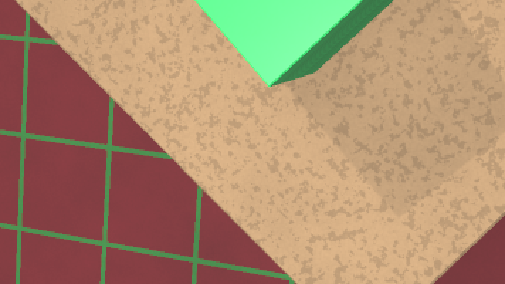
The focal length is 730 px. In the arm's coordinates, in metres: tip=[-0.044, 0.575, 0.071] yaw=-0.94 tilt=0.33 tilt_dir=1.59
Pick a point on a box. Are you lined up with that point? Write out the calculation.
Box: at (326, 142)
Spot straight below the gripper: (391, 152)
Error right in the picture ~ -0.018 m
Error up in the picture ~ 0.002 m
Picture right, in the arm's axes = (cos(yaw), sin(yaw)) = (cos(-0.94), sin(-0.94)) = (0.590, -0.808)
Picture up, in the arm's axes = (-sin(yaw), cos(yaw)) = (0.808, 0.590)
Move = error right * picture right + error up * picture up = -0.018 * (0.590, -0.808) + 0.002 * (0.808, 0.590) = (-0.009, 0.016) m
Target = tip + move = (-0.044, 0.575) + (-0.009, 0.016) = (-0.053, 0.591) m
Length of the move = sqrt((-0.009)**2 + 0.016**2) = 0.018 m
Lined up (within 0.02 m)? 0.018 < 0.02, so yes
